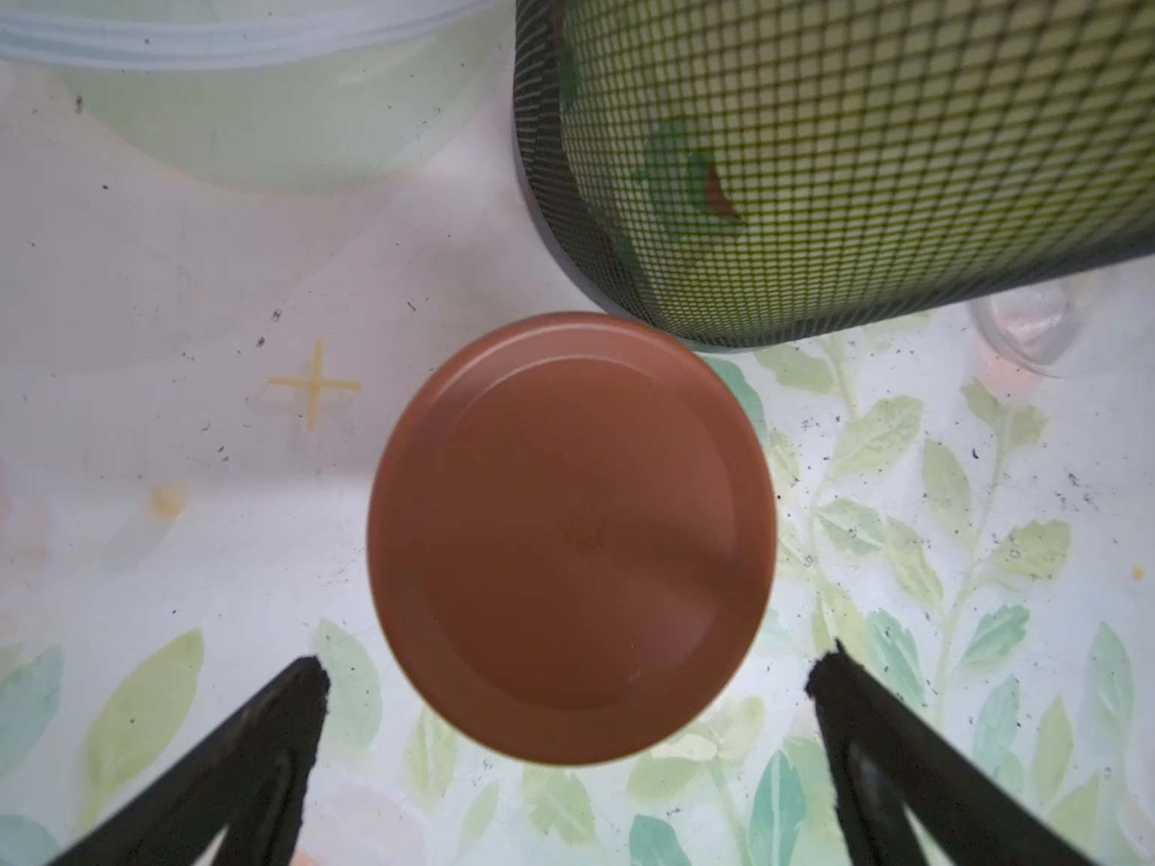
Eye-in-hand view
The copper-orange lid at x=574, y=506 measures 7.6 cm across.
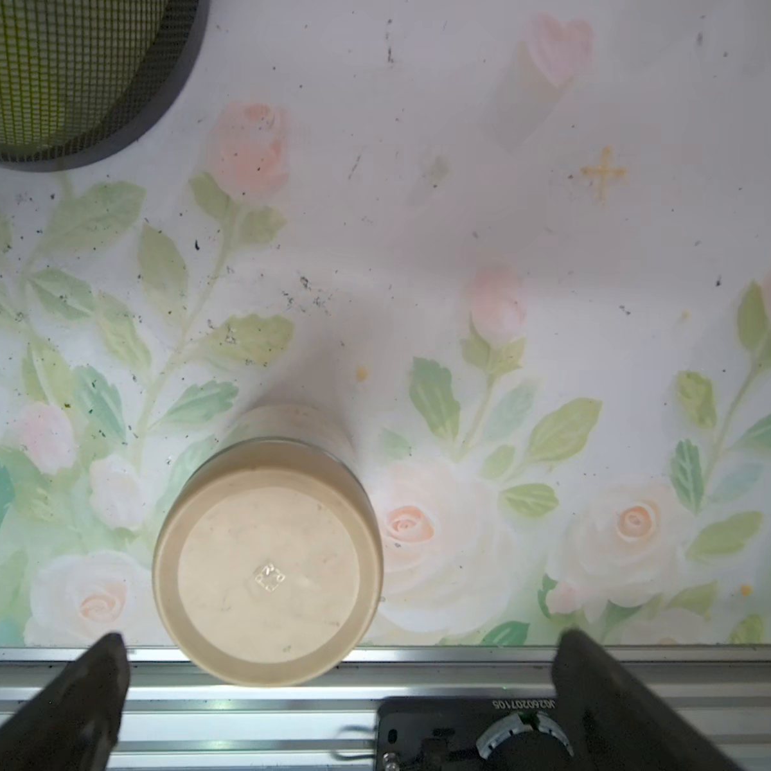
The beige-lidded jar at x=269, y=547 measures 8.3 cm across.
